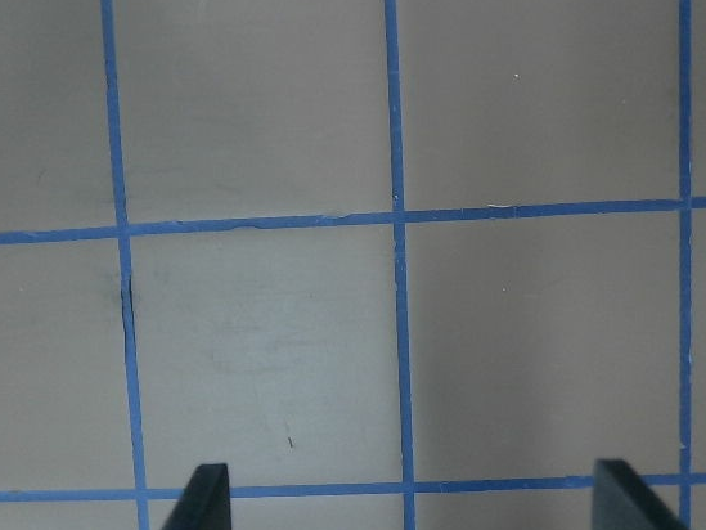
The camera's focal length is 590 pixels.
- How far off is pixel 79,418 from whoever took this picture, in inches?
- Approximately 21.2 inches.
- Looking at this photo, what's the depth of pixel 355,131, in inches?
- It's roughly 19.8 inches from the lens.
- What depth does the camera see pixel 417,314 at, in inches?
- Maybe 20.2 inches.
- What's the distance to pixel 524,193 from the camera position, in inches?
- Around 19.7 inches.
- Checking: how far is pixel 283,485 from my camera right now, in inches?
- It's 21.0 inches away.
- I'd like the distance from the camera to pixel 255,489. In inches, please.
- 21.0 inches from the camera.
